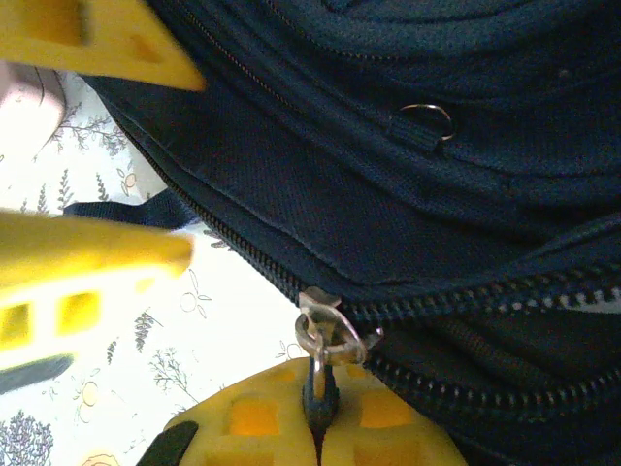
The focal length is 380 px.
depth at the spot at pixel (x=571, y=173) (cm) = 9.2
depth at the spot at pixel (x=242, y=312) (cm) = 14.3
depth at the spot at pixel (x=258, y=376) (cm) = 7.9
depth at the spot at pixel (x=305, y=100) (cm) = 12.5
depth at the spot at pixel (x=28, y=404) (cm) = 18.4
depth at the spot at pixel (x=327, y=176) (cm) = 11.5
